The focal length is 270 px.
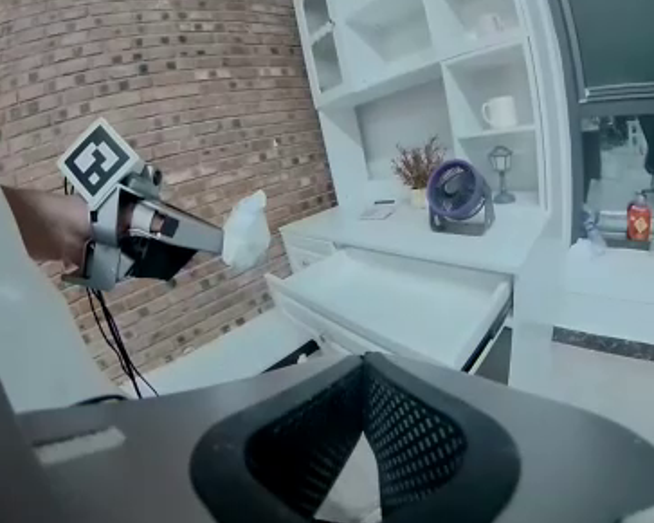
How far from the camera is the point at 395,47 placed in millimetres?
975

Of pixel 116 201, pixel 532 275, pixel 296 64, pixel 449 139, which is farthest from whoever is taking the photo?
pixel 296 64

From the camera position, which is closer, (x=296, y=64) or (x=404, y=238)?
(x=404, y=238)

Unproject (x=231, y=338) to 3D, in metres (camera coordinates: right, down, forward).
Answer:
(-0.456, 0.366, 1.289)

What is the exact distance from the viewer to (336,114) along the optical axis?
4.163 ft

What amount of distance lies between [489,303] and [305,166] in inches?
45.85

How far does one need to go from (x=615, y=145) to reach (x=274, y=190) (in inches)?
64.53

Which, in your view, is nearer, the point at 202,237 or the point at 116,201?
the point at 116,201

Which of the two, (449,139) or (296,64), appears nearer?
(449,139)

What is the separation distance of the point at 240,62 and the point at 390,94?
738 mm

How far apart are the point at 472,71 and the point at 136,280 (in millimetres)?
1545

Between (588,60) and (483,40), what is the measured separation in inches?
28.19

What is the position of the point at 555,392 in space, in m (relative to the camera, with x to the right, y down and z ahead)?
(0.899, 0.571, 0.841)

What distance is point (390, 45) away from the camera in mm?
988

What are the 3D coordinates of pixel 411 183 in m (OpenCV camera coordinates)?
(0.313, -0.291, 0.952)

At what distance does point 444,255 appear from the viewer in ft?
1.939

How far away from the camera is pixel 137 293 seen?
104.8 cm

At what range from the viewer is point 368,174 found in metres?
1.471

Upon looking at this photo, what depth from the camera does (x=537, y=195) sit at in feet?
2.411

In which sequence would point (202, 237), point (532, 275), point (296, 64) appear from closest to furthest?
1. point (202, 237)
2. point (532, 275)
3. point (296, 64)

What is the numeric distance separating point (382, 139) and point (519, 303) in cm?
109.7

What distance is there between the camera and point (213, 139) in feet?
3.620

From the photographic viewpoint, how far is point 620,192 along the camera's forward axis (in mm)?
811
